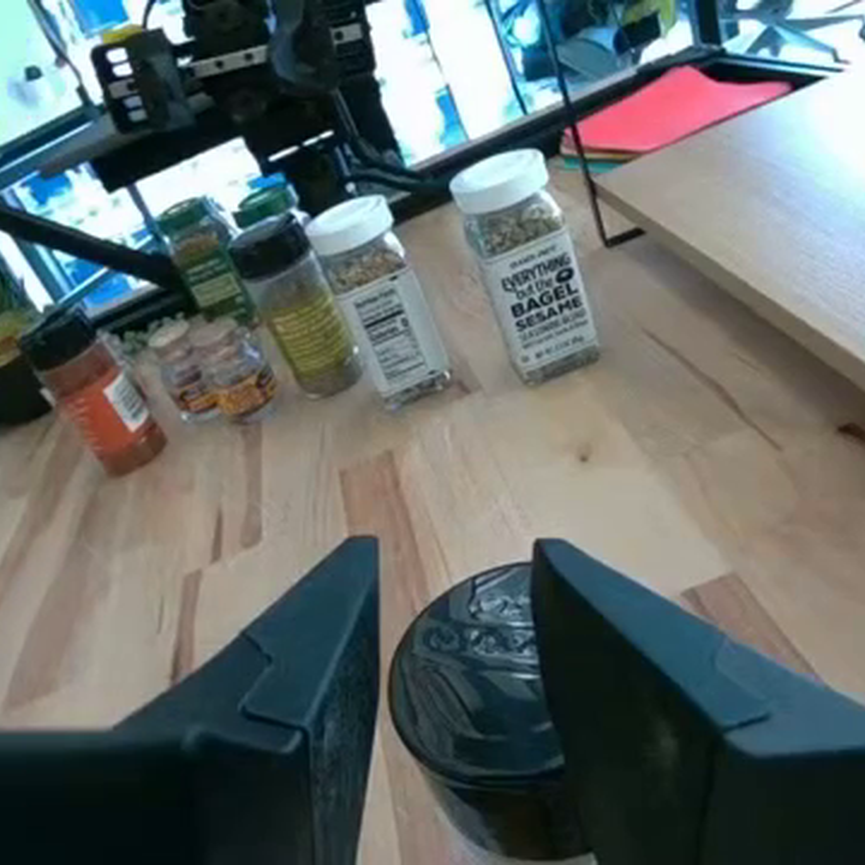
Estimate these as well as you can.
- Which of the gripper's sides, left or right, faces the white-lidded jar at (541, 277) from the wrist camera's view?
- Right.
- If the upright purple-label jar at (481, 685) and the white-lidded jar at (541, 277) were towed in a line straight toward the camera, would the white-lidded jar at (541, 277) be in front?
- No.
